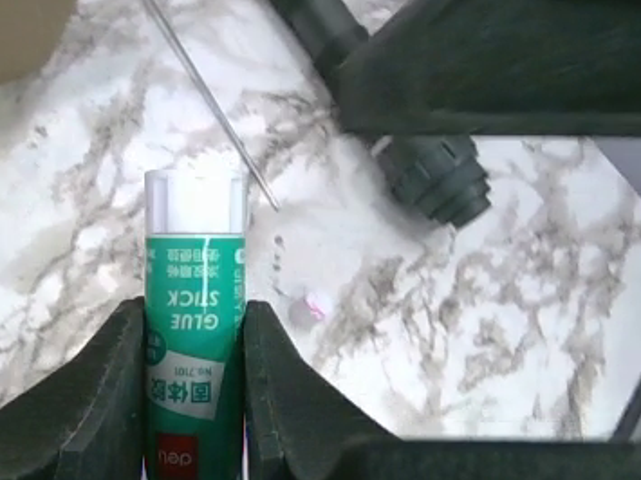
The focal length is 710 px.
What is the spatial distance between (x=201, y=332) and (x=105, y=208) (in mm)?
309

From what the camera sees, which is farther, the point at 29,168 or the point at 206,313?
the point at 29,168

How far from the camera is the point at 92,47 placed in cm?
45.5

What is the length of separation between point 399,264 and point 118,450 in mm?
446

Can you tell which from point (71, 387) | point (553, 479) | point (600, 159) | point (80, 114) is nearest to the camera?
point (553, 479)

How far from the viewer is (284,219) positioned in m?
0.483

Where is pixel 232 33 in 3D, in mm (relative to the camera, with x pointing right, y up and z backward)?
(-67, 155, -526)

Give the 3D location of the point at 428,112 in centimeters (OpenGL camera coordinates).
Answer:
(1.7, 2.1, -11.6)

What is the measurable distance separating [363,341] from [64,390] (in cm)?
39.4

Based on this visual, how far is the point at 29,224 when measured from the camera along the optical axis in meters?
0.385

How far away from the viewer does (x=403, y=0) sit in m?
0.654

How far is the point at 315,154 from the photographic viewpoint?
0.522 meters

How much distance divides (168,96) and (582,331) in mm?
377

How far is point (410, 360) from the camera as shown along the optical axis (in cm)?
49.2

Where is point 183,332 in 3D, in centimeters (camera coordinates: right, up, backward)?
(-2.5, -1.7, -12.6)

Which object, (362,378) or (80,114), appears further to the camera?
(362,378)

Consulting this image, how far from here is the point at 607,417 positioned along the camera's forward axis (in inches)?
22.56

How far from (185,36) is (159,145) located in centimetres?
9.8

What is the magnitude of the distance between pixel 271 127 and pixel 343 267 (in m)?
0.114

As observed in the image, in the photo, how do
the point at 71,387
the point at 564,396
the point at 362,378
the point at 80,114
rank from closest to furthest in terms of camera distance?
the point at 71,387 → the point at 80,114 → the point at 362,378 → the point at 564,396

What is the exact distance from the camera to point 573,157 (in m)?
0.691

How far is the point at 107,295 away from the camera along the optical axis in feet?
1.291

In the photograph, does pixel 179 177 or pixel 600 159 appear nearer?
pixel 179 177
